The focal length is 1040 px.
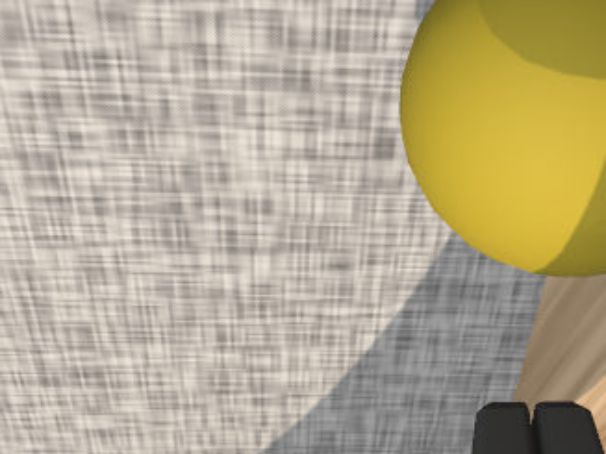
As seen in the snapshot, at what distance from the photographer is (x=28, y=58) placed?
0.775 feet

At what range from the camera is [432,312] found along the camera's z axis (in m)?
0.295

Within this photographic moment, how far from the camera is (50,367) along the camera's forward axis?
313 millimetres

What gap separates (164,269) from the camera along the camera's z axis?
283 millimetres

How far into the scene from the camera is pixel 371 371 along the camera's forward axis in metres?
0.315

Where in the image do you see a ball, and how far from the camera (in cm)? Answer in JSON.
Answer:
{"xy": [573, 102], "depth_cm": 16.9}
